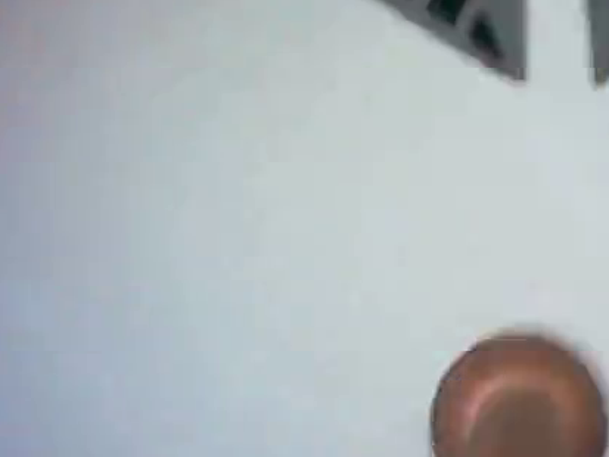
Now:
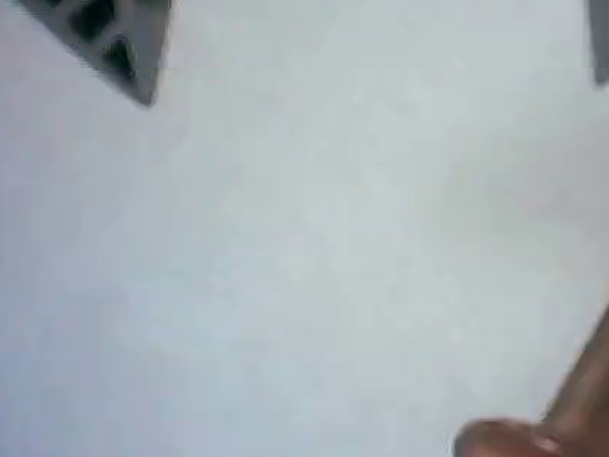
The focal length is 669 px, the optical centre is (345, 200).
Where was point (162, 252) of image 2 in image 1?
[112, 75]
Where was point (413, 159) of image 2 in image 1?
[332, 85]
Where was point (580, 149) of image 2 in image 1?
[460, 135]
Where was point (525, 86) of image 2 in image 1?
[434, 63]
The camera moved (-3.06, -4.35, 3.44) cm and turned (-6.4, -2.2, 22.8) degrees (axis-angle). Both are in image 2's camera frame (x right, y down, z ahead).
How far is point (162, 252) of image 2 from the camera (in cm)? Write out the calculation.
In image 1: (112, 75)
Lens distortion: small
Corrected for the turn = (112, 75) rotated by (6.4, 2.2, -22.8) degrees = (91, 97)
Shift in y = 97 - 252 = -155 px
Pixels from centre = 97 - 200 = -103 px
Depth = (focal length × move down - pixels from centre × move ahead) / shift = (669 × (-4.35) - (-103) × 3.44) / (-155) = (-2910.15 - (-354.32)) / (-155) = -2555.83 / (-155) = 16.5 cm
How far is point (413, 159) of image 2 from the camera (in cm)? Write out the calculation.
In image 1: (332, 85)
Lens distortion: small
Corrected for the turn = (332, 85) rotated by (6.4, 2.2, -22.8) degrees = (298, 18)
Shift in y = 18 - 159 = -141 px
Pixels from centre = 18 - 200 = -182 px
Depth = (focal length × move down - pixels from centre × move ahead) / shift = (669 × (-4.35) - (-182) × 3.44) / (-141) = (-2910.15 - (-626.08)) / (-141) = -2284.07 / (-141) = 16.2 cm
